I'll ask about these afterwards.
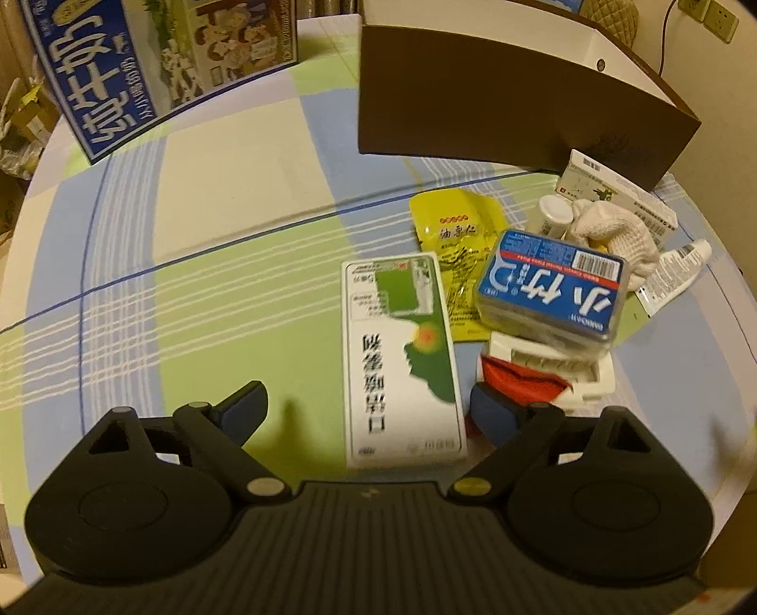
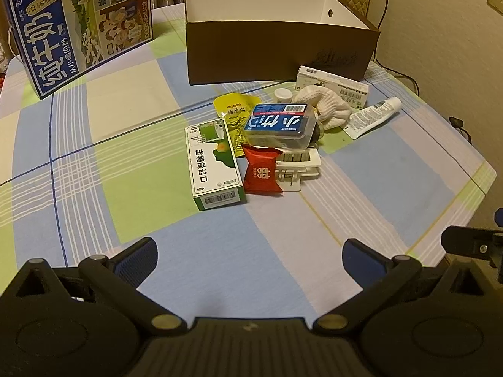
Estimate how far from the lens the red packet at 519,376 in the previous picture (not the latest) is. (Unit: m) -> About 0.145 metres.
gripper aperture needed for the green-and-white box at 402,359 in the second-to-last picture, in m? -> 0.054 metres, roughly.
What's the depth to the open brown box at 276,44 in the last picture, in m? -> The open brown box at 276,44 in the last picture sits about 0.427 metres away.
